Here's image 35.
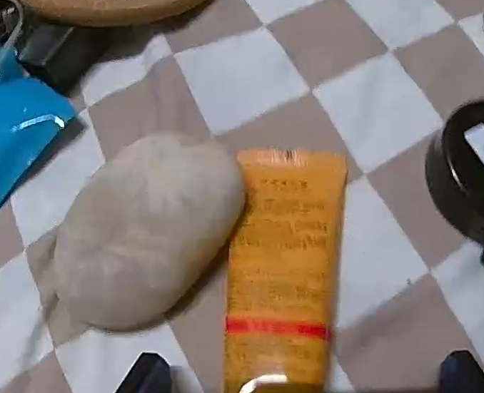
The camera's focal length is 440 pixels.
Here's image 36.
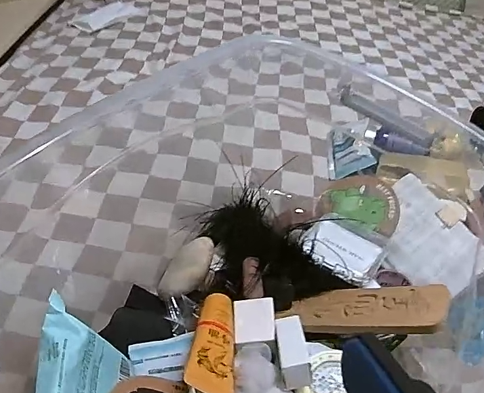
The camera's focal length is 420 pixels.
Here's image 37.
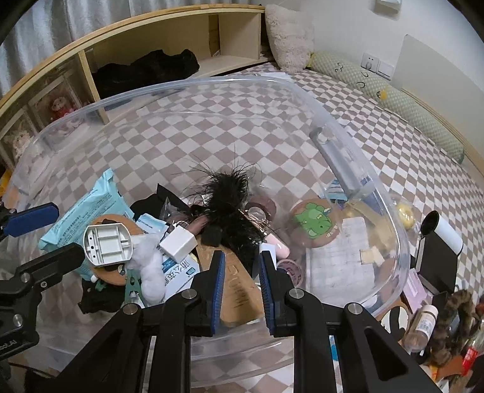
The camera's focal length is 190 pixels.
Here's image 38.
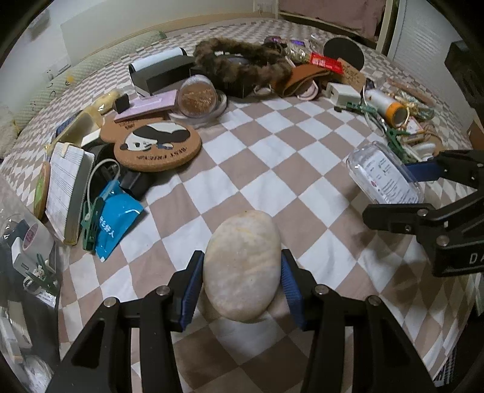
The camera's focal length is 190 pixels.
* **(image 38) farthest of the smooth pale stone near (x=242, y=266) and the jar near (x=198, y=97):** the jar
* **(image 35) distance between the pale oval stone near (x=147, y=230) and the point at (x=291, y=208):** 4 centimetres
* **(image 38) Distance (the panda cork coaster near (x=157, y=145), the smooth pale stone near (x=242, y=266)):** 15 centimetres
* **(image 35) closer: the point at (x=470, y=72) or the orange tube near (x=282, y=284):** the orange tube near (x=282, y=284)
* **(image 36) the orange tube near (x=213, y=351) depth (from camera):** 26 centimetres
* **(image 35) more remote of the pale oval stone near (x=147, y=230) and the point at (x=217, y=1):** the point at (x=217, y=1)
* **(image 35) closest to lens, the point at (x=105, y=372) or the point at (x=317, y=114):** the point at (x=105, y=372)
